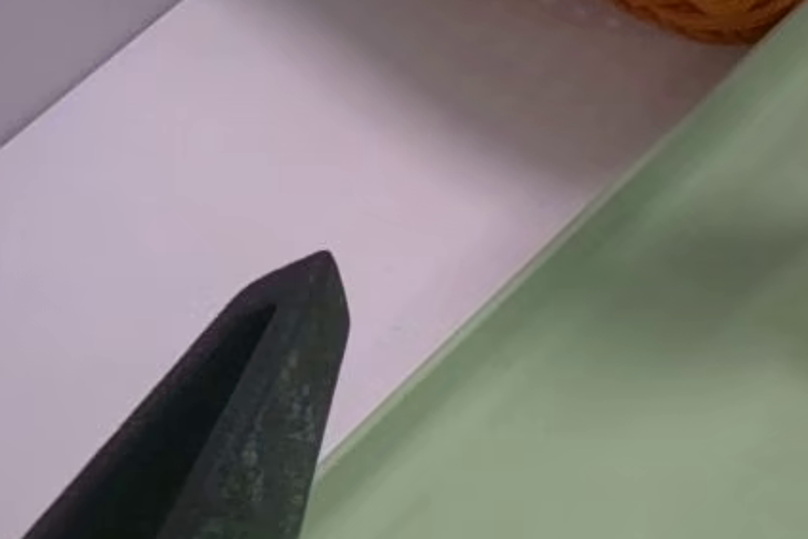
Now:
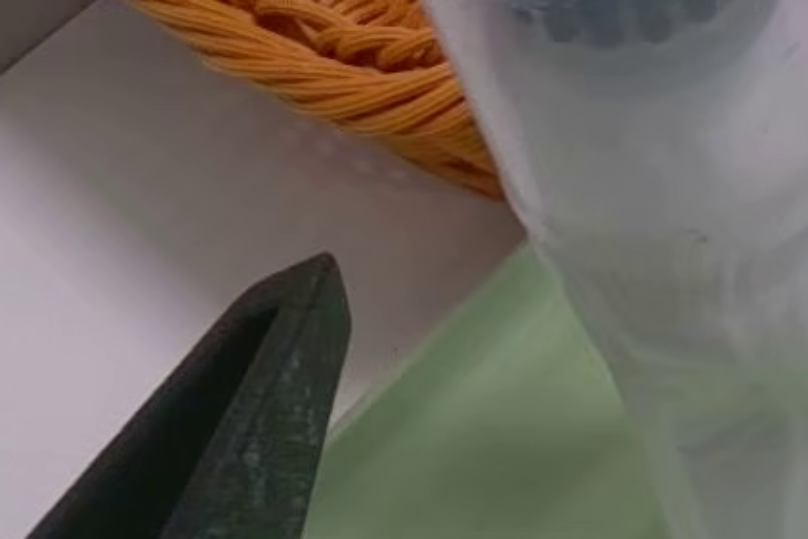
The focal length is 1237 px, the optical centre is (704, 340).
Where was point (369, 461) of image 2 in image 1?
[593, 255]
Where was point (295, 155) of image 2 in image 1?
[521, 6]
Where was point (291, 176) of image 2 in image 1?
[518, 23]
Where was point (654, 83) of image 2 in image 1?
out of view
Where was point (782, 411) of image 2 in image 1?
out of view
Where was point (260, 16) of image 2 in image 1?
out of view
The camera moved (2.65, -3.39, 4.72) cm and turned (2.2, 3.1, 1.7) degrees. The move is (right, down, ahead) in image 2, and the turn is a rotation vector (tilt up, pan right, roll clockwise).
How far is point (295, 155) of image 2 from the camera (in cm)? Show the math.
Same point in image 1: (521, 6)
Lens distortion: small
Without the rotation = (521, 6) rotated by (-2.2, -3.1, -1.7) degrees = (445, 60)
Disparity in x = 445 - 295 = 150 px
Pixels from centre = 445 - 704 = -259 px
Depth = (focal length * move right - pixels from centre * move ahead) / disparity = (1237 * 2.65 - (-259) * 4.72) / 150 = (3278.05 - (-1222.48)) / 150 = 4500.53 / 150 = 30.0 cm
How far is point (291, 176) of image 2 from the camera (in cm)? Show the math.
Same point in image 1: (518, 23)
Lens distortion: small
Without the rotation = (518, 23) rotated by (-2.2, -3.1, -1.7) degrees = (442, 77)
Disparity in x = 442 - 291 = 151 px
Pixels from centre = 442 - 704 = -262 px
Depth = (focal length * move right - pixels from centre * move ahead) / disparity = (1237 * 2.65 - (-262) * 4.72) / 151 = (3278.05 - (-1236.64)) / 151 = 4514.69 / 151 = 29.9 cm
